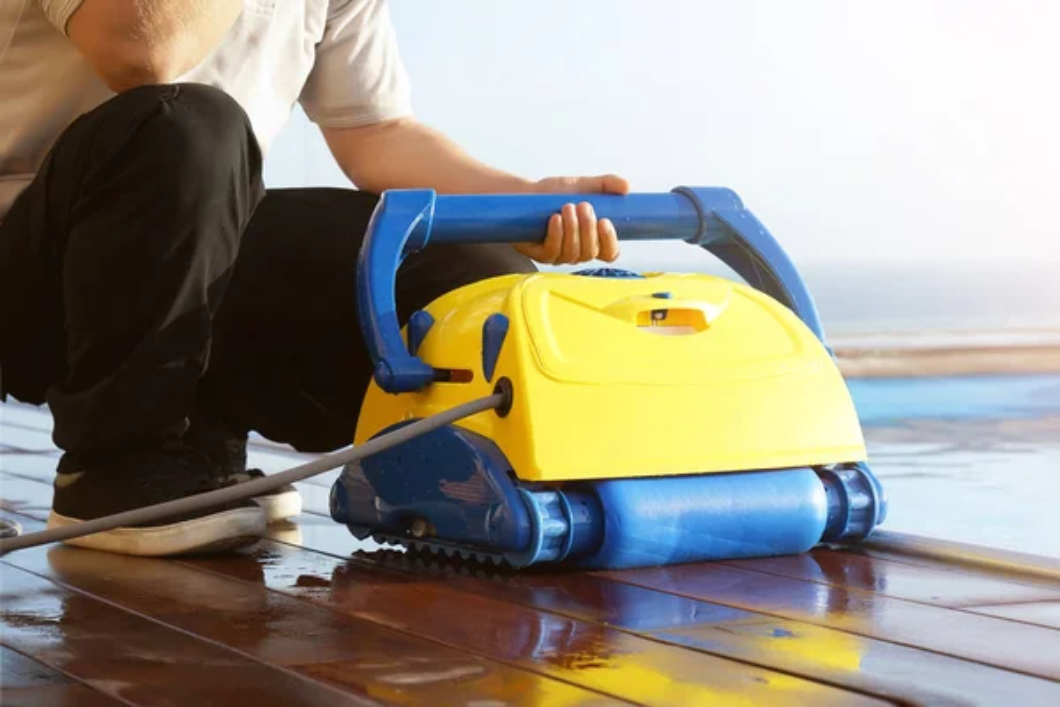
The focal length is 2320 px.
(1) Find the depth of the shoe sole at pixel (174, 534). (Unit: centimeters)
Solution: Close to 217.4 cm.
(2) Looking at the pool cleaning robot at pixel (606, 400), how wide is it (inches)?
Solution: 17.7 in or so.
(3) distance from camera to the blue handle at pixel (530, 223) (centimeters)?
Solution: Around 223.3 cm.
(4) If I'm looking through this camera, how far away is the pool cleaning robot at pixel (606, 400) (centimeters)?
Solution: The depth is 209.2 cm.
